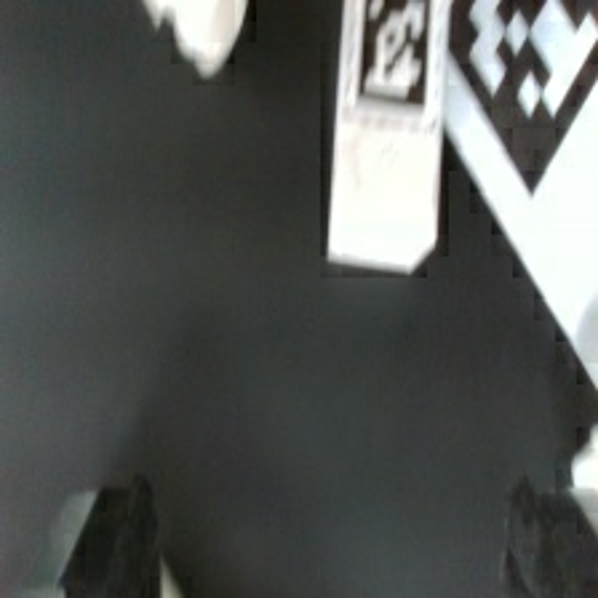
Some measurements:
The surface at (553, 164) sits 6.1 inches from the camera.
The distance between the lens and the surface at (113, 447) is 6.0 inches.
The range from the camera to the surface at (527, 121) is 6.2 inches.
